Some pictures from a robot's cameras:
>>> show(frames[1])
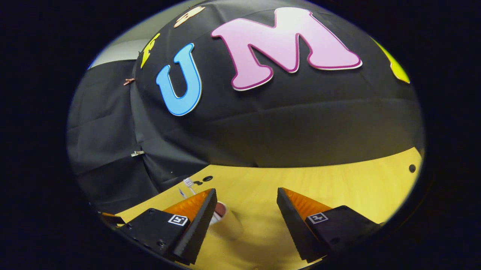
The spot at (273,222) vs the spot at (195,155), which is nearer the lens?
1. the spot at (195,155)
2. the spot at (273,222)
2.
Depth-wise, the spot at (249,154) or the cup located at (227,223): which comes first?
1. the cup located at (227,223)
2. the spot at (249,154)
1.
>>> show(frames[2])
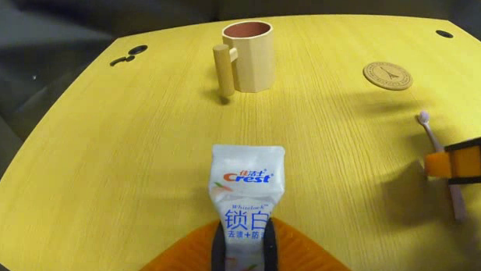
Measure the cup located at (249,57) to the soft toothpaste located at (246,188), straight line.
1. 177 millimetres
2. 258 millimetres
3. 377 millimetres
2.
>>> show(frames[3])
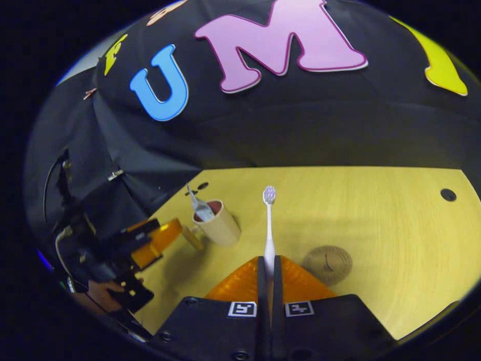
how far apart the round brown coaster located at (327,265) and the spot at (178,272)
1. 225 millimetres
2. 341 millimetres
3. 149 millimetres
2.
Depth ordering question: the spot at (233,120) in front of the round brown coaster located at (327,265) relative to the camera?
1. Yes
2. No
2.
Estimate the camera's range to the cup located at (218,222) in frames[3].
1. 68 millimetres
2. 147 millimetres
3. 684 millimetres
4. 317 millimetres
4.
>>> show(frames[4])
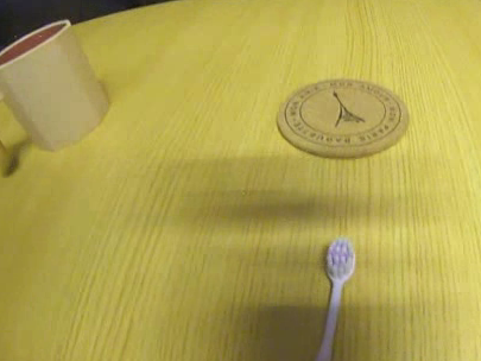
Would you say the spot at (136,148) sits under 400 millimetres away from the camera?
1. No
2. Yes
2.
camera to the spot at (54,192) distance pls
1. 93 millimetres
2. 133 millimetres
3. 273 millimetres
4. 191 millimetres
3.
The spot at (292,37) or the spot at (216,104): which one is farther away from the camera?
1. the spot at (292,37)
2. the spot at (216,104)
1.
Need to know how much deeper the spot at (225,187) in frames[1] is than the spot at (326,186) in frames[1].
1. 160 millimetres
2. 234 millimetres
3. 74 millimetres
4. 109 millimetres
1.
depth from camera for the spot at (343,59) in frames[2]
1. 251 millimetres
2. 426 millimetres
2.
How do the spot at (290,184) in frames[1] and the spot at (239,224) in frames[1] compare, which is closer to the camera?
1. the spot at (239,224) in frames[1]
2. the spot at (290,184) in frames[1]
1.
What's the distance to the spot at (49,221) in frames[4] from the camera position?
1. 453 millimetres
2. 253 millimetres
2.
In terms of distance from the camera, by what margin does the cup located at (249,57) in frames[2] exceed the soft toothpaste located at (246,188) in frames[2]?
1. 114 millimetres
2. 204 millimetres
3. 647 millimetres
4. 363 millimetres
2.
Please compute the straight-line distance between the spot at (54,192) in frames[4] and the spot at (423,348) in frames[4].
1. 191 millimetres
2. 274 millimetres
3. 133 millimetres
2.
